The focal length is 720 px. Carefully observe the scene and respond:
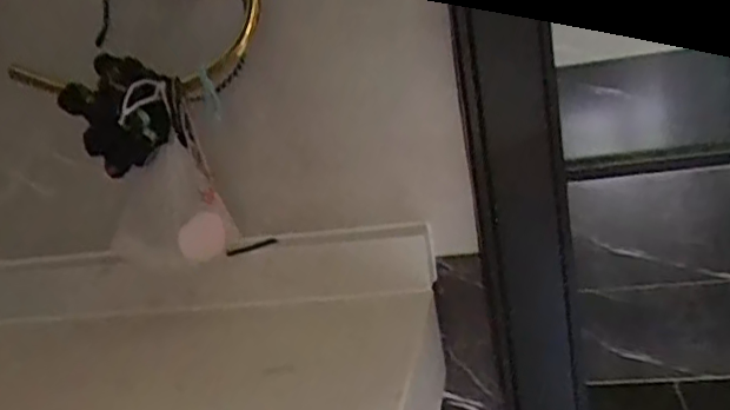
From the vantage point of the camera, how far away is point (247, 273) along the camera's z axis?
0.63 meters

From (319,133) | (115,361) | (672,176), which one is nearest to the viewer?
(115,361)

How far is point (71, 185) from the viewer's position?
693 mm

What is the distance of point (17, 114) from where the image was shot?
0.69m

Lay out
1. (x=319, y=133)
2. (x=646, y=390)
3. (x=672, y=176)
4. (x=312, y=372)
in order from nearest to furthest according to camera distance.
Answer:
(x=312, y=372) → (x=319, y=133) → (x=672, y=176) → (x=646, y=390)

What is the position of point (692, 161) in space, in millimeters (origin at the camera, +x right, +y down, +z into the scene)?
(747, -98, 1636)

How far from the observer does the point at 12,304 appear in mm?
698

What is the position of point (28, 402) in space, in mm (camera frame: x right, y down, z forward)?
(-264, 155, 564)

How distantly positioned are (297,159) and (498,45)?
0.25m

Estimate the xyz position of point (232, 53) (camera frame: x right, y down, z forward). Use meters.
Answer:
(-0.103, -0.118, 0.559)

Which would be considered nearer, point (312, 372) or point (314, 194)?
point (312, 372)

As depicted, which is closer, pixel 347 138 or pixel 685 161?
pixel 347 138

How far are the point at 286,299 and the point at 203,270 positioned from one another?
7.9 cm

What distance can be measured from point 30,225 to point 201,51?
272 millimetres

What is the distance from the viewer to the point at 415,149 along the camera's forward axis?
25.01 inches

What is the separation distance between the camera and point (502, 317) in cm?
64.8

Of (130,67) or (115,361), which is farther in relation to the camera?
(115,361)

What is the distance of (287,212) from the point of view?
70.6 centimetres

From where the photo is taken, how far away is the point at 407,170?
650 millimetres

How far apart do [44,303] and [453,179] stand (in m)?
0.41

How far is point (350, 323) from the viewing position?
1.831ft

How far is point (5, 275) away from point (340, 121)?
36.1cm

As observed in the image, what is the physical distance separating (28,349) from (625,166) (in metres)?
1.39
